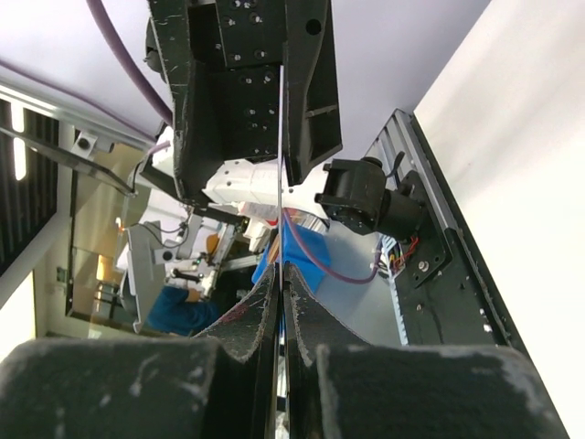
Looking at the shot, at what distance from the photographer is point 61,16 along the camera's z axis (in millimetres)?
616

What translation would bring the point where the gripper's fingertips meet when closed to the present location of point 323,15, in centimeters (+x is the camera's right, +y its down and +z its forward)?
(1.8, -11.6, 1.5)

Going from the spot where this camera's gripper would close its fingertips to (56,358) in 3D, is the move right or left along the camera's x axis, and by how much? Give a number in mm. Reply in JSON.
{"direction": "left", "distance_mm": 18}

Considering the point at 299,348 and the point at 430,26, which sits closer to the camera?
the point at 299,348

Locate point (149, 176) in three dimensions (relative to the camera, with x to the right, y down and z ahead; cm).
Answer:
(-19.9, -6.5, 49.6)

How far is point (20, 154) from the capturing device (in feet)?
11.250

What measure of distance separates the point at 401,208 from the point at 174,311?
7.783 feet

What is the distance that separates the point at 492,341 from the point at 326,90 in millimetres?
290

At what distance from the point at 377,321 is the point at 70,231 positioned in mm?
4912

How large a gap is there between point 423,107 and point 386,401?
66.9 cm

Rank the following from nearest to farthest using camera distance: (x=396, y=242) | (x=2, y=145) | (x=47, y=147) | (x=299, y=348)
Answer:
(x=299, y=348)
(x=396, y=242)
(x=47, y=147)
(x=2, y=145)

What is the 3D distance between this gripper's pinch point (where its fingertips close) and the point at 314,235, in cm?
69.6

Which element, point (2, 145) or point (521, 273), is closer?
point (521, 273)

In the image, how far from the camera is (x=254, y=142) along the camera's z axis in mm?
212

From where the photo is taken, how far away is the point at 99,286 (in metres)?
4.755

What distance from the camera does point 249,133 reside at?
0.210m

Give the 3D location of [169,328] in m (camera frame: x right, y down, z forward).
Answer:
(-0.850, 0.735, 2.467)

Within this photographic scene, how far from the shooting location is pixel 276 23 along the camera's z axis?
7.04 inches

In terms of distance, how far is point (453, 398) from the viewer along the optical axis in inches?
1.21

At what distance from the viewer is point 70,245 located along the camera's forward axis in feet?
14.890

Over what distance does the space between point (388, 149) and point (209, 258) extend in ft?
8.909

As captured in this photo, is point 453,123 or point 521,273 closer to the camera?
point 521,273

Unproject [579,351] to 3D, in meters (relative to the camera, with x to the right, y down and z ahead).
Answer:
(0.215, 0.097, 0.266)

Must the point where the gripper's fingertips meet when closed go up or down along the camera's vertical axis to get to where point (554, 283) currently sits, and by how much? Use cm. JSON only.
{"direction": "down", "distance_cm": 3.1}

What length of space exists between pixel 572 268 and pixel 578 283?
1.3cm

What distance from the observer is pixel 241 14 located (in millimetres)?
179

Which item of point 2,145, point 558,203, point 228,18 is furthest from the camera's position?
point 2,145
